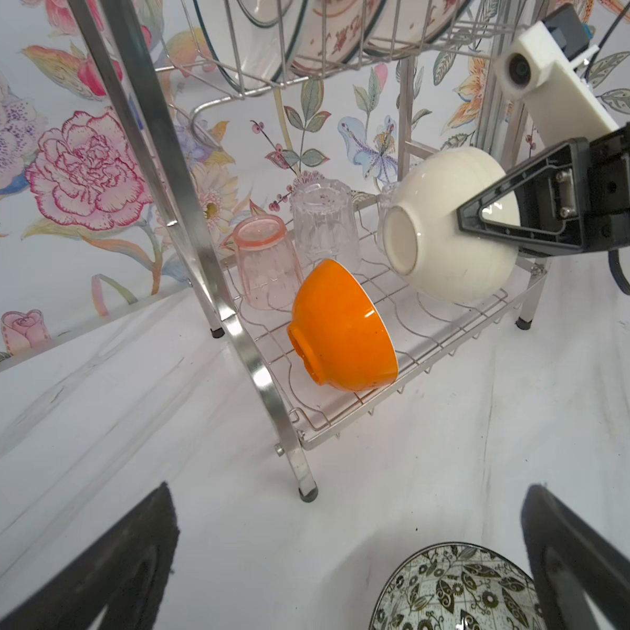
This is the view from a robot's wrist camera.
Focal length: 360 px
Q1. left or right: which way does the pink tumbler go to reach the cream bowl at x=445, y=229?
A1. right

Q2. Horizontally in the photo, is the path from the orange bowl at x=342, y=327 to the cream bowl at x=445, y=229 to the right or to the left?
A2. right

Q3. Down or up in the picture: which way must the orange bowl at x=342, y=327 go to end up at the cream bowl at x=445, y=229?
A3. up

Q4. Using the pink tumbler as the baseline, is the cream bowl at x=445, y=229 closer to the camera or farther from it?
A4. closer

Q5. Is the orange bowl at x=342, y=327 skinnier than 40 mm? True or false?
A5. False.

